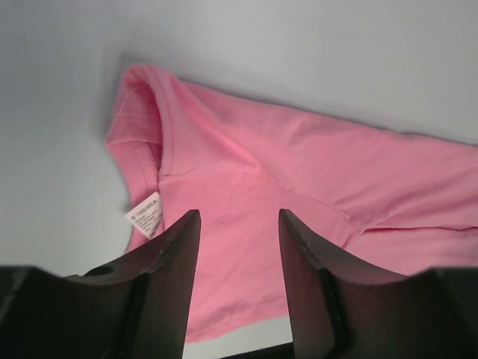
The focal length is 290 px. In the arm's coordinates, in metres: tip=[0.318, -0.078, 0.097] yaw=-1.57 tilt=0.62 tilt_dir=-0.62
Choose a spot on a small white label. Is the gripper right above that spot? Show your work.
Small white label: pixel (145, 216)
Where the gripper would land: (199, 172)
Offset right in the image ≈ -0.039 m
Offset up in the image ≈ -0.035 m
Image right, in the arm's axes = (cos(yaw), sin(yaw)) = (cos(-1.57), sin(-1.57)) = (0.001, -1.000)
Image up, in the arm's axes = (-sin(yaw), cos(yaw)) = (1.000, 0.001)
Move = offset right · image right + offset up · image up = -0.039 · (0.001, -1.000) + (-0.035) · (1.000, 0.001) = (-0.035, 0.039) m
Target = tip + move = (0.318, -0.078) + (-0.035, 0.039) = (0.283, -0.039) m
Distance to move = √((-0.035)² + 0.039²) = 0.052 m
Lined up (within 0.02 m)? 0.052 ≥ 0.02, so no
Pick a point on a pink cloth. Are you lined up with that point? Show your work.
Pink cloth: pixel (392, 196)
Where the gripper would land: (199, 172)
Offset right in the image ≈ 0.225 m
Offset up in the image ≈ -0.070 m
Image right, in the arm's axes = (cos(yaw), sin(yaw)) = (cos(-1.57), sin(-1.57)) = (0.001, -1.000)
Image up, in the arm's axes = (-sin(yaw), cos(yaw)) = (1.000, 0.001)
Move = offset right · image right + offset up · image up = 0.225 · (0.001, -1.000) + (-0.070) · (1.000, 0.001) = (-0.070, -0.225) m
Target = tip + move = (0.318, -0.078) + (-0.070, -0.225) = (0.248, -0.303) m
Distance to move = √((-0.070)² + (-0.225)²) = 0.236 m
Lined up (within 0.02 m)? 0.236 ≥ 0.02, so no
